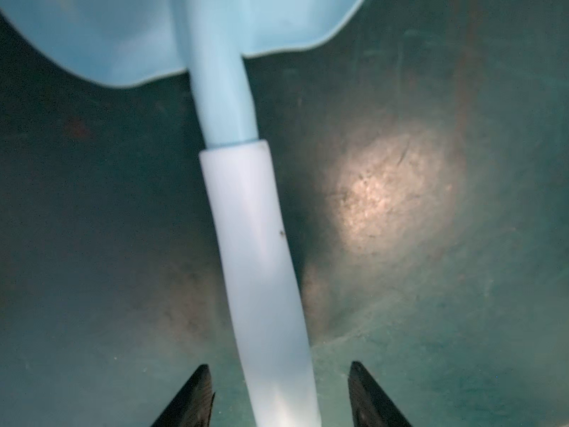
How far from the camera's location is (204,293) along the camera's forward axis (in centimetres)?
9.5

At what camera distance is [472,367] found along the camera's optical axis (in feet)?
0.401

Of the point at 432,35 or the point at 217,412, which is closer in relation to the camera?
the point at 432,35

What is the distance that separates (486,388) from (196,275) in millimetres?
169

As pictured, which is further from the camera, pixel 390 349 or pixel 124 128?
pixel 390 349

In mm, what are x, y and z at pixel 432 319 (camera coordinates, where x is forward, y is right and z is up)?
(105, 66, -44)

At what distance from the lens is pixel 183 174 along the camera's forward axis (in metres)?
0.073

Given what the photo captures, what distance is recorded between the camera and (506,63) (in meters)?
0.063

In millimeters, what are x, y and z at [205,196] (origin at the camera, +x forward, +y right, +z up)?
(76, -25, 5)

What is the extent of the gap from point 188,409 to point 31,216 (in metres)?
0.077

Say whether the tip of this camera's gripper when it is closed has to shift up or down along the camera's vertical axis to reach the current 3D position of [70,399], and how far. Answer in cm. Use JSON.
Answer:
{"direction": "down", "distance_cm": 4.2}

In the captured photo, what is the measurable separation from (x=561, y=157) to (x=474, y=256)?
0.121 feet

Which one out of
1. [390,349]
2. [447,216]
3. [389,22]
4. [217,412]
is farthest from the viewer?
[217,412]

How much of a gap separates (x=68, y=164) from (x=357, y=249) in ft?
0.315

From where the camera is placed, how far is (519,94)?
0.066 meters

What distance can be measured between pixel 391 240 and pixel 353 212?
19mm

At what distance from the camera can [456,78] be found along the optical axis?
0.064 metres

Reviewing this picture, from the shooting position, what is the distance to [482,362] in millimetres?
120

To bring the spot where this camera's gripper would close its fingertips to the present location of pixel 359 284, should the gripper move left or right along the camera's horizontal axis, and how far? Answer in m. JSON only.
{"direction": "right", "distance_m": 0.031}

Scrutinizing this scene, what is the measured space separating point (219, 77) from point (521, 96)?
0.079 m

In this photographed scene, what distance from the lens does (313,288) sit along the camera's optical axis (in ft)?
0.311

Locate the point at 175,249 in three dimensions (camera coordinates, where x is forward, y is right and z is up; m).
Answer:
(0.085, -0.039, -0.013)

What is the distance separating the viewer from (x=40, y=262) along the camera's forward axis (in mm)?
85

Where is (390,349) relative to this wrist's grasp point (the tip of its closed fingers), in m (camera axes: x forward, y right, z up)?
(0.021, 0.053, -0.007)

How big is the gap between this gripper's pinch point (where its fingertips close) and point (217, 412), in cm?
8.2

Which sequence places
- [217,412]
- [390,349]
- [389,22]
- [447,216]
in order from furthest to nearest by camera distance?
[217,412] > [390,349] > [447,216] > [389,22]

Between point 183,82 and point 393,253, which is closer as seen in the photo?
point 183,82
